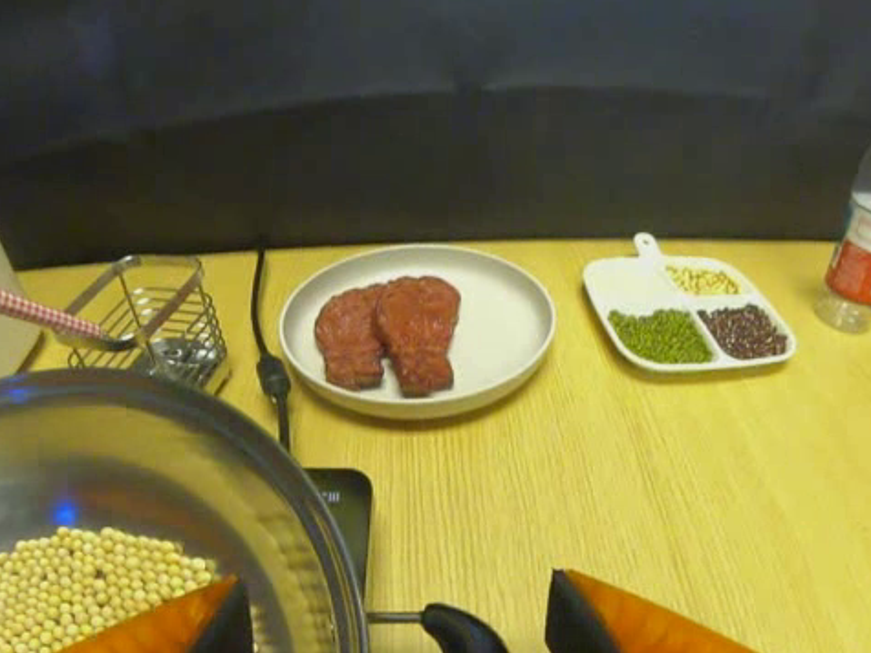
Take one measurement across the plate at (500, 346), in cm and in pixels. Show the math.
True size ≈ 20.4 cm
Edges: (279, 332), (553, 332)
Size in pixels = 553 − 279 = 274 px
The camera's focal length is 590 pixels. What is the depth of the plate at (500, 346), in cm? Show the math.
Distance from the camera = focal length × true size ÷ size in pixels = 590 × 20.4 ÷ 274 = 43.9 cm
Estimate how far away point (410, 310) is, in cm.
44.2
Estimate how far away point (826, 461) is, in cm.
31.2
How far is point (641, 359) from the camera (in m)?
0.394
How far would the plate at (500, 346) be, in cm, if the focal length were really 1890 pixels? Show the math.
Distance from the camera = focal length × true size ÷ size in pixels = 1890 × 20.4 ÷ 274 = 140.7 cm
